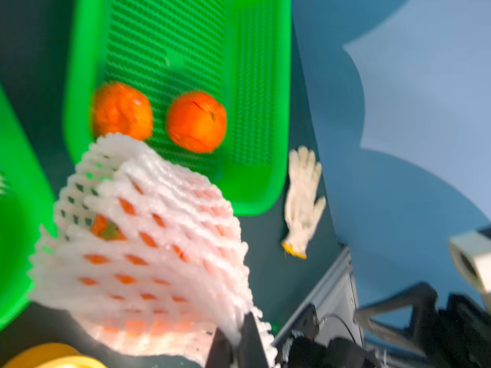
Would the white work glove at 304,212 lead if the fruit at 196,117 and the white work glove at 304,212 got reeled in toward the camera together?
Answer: no
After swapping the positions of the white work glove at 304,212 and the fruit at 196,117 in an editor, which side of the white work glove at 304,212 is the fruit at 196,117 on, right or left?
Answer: right
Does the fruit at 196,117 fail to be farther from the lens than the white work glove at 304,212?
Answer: yes
